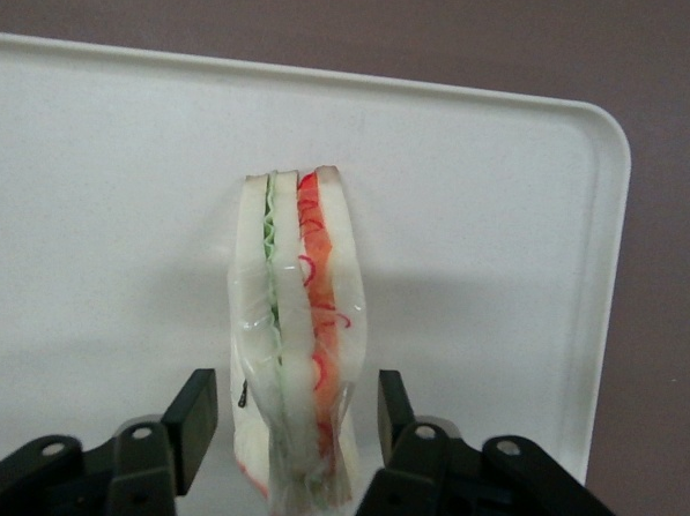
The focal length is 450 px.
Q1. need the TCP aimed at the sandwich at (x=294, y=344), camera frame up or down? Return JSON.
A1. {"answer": "up"}

